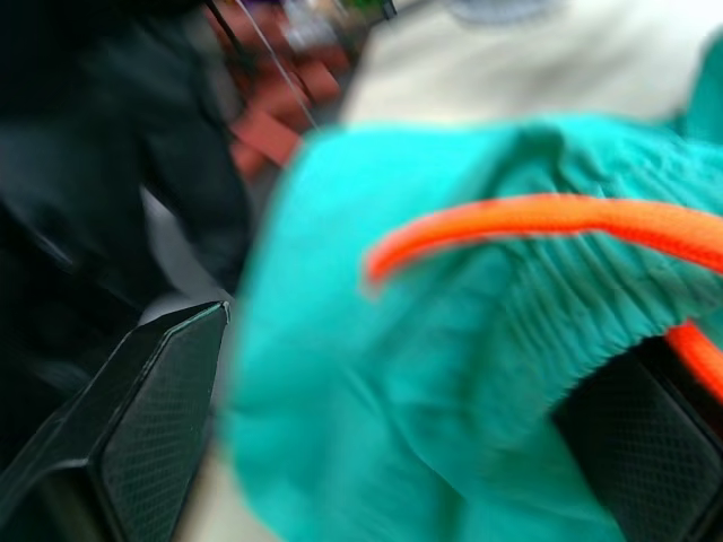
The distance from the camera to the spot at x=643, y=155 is 6.5 centimetres.
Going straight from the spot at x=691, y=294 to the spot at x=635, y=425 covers 2.2 centimetres.
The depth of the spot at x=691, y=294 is 5.6 centimetres.
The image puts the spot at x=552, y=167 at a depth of 6.7 centimetres.
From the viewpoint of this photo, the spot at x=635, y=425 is 6.5 centimetres away.
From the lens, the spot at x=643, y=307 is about 5.8 centimetres away.
